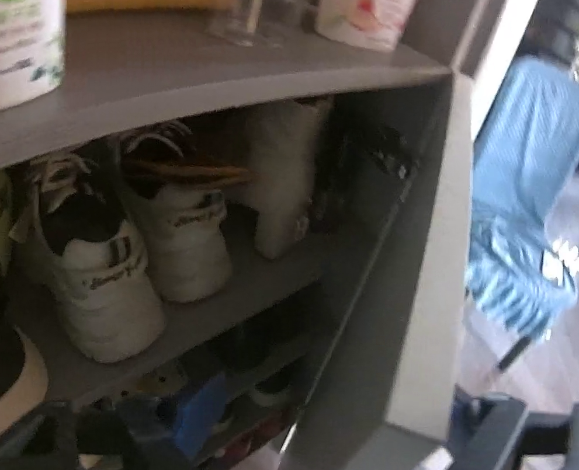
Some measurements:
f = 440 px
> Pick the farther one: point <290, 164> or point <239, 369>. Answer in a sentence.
Between point <239, 369> and point <290, 164>, the one that lies farther from the camera is point <239, 369>.
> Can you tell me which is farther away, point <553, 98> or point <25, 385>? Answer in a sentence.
Checking point <553, 98> against point <25, 385>, the farther from the camera turns out to be point <553, 98>.
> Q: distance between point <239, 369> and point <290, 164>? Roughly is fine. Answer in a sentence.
The straight-line distance between point <239, 369> and point <290, 164> is 28 cm.
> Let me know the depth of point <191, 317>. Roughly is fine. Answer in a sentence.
The camera sees point <191, 317> at a depth of 40 cm.
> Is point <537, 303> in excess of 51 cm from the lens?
yes
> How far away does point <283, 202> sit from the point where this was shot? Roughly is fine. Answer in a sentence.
In camera coordinates, point <283, 202> has a depth of 44 cm.
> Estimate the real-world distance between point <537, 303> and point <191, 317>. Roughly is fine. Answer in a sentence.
The actual distance between point <537, 303> and point <191, 317> is close to 102 cm.
